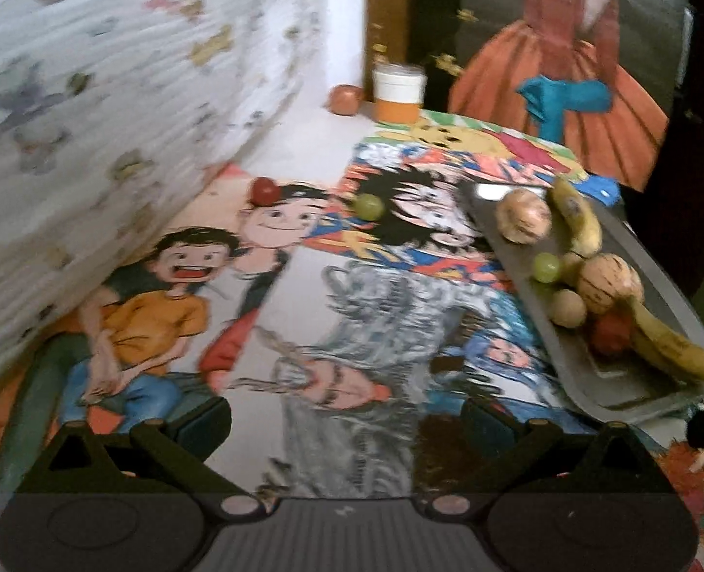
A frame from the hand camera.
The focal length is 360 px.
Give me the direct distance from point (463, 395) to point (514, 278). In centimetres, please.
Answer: Close to 11.6 centimetres.
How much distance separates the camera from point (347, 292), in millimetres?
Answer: Point (347, 292) sits about 245 millimetres away.
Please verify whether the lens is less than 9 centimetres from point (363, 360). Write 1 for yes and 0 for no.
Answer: 0
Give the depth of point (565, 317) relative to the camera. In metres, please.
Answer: 0.223 metres from the camera.
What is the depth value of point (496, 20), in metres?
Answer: Approximately 0.630 metres.
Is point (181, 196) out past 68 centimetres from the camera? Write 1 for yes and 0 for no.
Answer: 0
